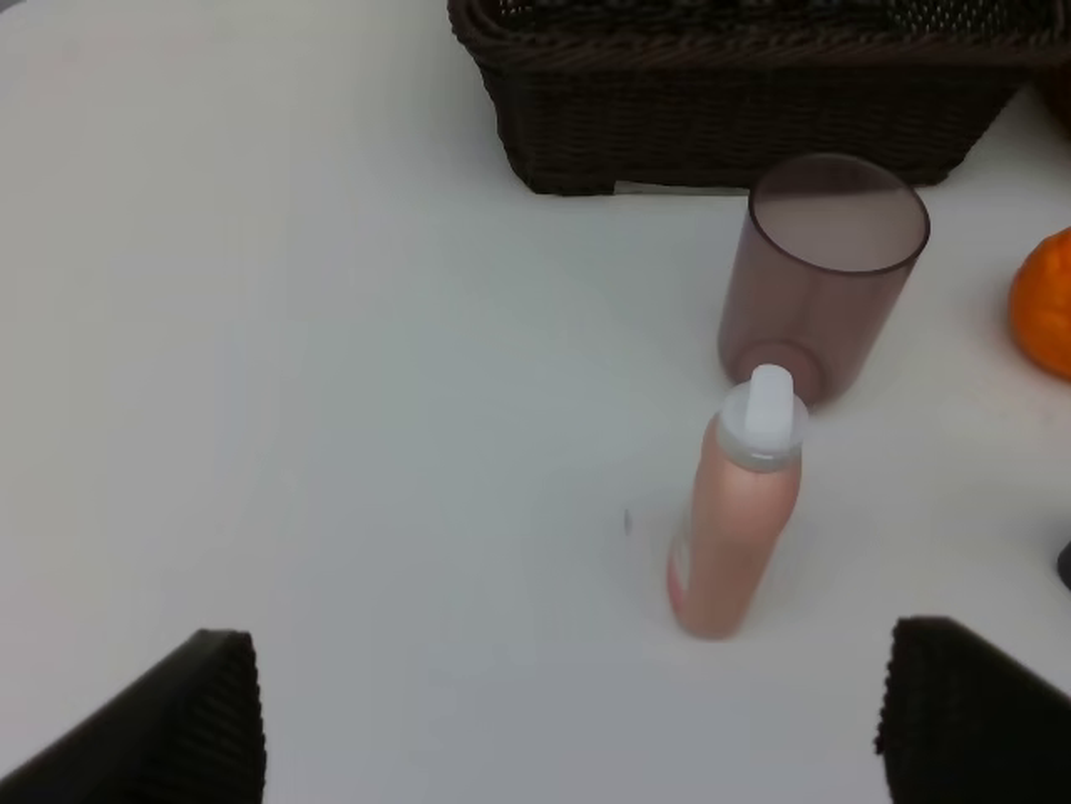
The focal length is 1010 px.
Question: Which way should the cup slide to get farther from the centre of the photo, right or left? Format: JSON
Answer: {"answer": "right"}

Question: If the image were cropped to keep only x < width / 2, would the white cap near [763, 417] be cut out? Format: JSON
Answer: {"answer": "yes"}

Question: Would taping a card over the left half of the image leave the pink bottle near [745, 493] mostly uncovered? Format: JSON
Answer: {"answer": "yes"}

